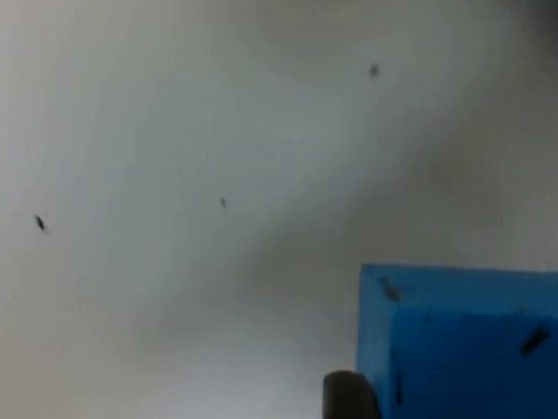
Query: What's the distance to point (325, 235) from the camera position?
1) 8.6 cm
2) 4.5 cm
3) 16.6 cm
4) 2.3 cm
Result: 3) 16.6 cm
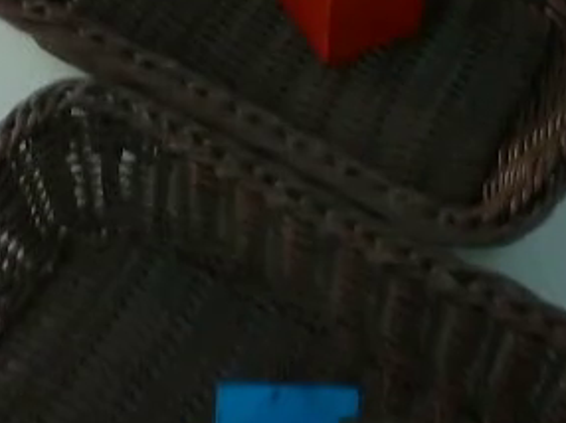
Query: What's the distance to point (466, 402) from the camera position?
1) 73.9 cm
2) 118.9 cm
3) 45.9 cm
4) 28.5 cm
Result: 3) 45.9 cm
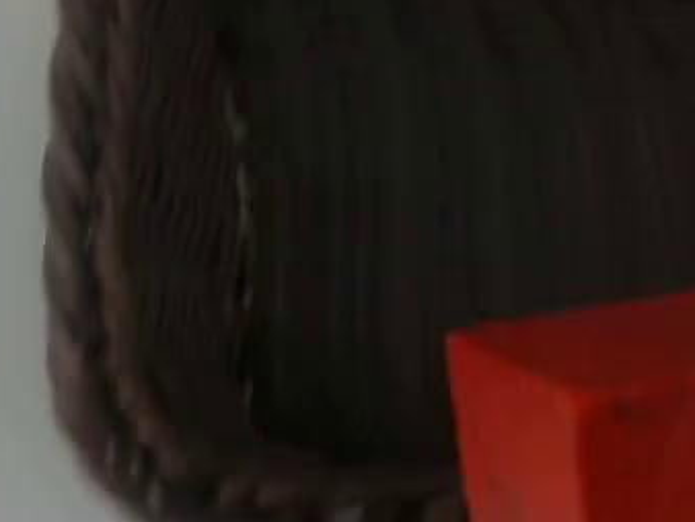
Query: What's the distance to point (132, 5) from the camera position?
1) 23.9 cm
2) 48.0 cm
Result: 1) 23.9 cm
